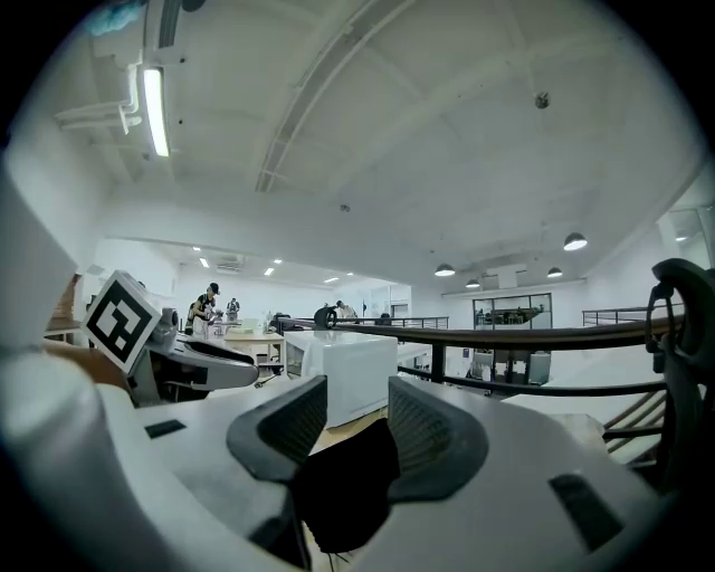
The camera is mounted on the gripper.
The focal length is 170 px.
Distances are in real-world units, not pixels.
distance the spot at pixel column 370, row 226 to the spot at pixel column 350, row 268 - 123.0 cm.
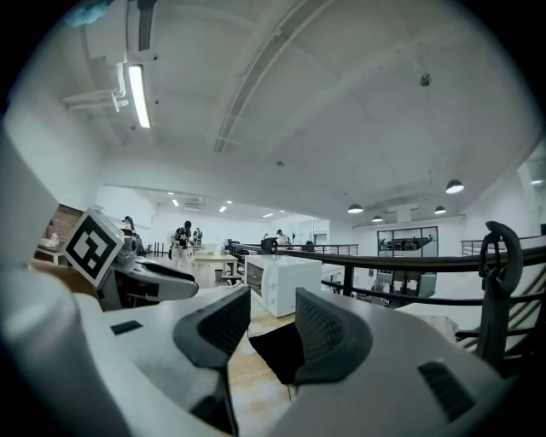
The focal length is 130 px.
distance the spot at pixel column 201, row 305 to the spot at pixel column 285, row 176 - 416.1 cm.
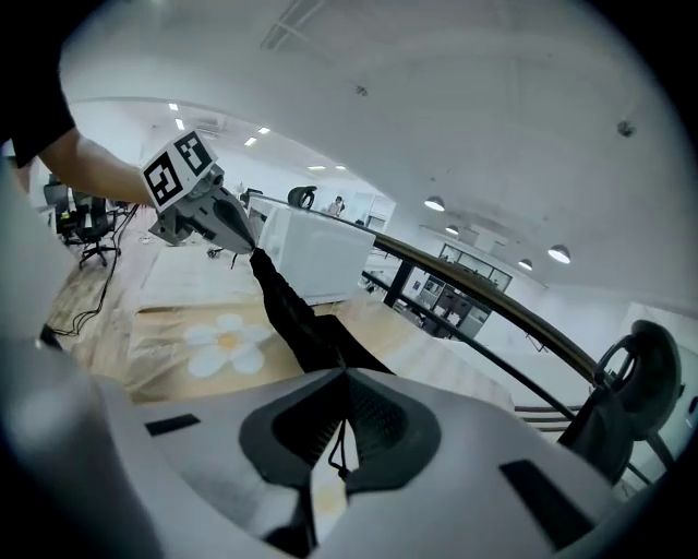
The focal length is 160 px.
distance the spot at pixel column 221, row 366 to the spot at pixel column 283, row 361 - 11.2 cm.
